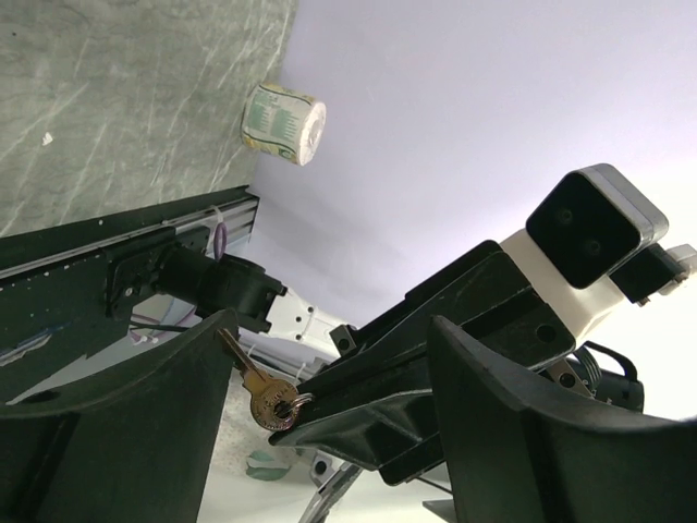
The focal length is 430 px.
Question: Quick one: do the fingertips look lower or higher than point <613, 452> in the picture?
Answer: In the picture, the fingertips appear higher than point <613, 452>.

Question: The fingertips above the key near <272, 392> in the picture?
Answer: Yes.

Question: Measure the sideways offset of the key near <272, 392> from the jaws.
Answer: Roughly 16mm to the left.

